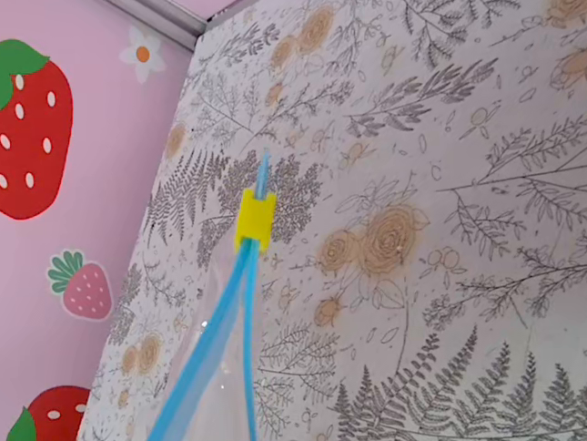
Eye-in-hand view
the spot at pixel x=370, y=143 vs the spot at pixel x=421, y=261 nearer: spot at pixel x=421, y=261
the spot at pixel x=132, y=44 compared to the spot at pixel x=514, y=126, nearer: spot at pixel x=514, y=126
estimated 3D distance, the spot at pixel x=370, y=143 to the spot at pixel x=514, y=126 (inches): 4.0
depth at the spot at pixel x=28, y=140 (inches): 26.9
